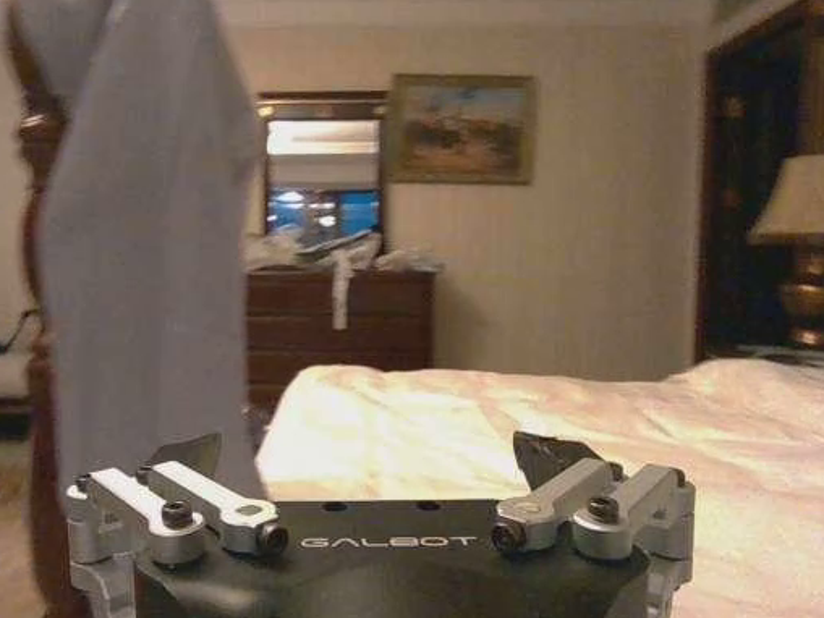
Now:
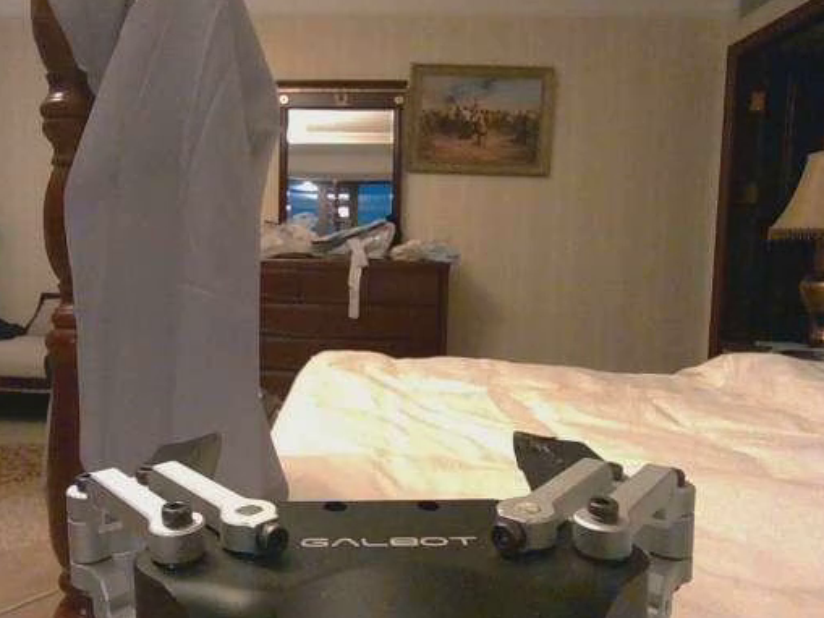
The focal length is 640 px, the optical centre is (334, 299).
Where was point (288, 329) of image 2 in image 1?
[274, 342]
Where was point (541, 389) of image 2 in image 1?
[530, 400]
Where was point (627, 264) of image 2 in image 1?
[610, 270]
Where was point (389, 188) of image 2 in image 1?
[373, 197]
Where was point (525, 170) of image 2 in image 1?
[507, 179]
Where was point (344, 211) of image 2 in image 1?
[328, 220]
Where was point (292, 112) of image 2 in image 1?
[274, 124]
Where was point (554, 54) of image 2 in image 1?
[534, 63]
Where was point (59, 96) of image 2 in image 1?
[33, 120]
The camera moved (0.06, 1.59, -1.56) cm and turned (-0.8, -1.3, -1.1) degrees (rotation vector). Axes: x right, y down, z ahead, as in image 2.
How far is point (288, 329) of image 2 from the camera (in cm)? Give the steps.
Same point in image 1: (274, 342)
Lens distortion: small
Corrected for the turn = (274, 342) rotated by (0.8, 1.3, 1.1) degrees = (288, 332)
Shift in y = 332 - 329 = 3 px, too small to triangulate
Estimated depth: about 335.0 cm
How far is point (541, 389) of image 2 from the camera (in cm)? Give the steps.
Same point in image 1: (530, 400)
Lens distortion: small
Corrected for the turn = (530, 400) rotated by (0.8, 1.3, 1.1) degrees = (544, 395)
Shift in y = 395 - 389 = 6 px, too small to triangulate
Estimated depth: about 153.1 cm
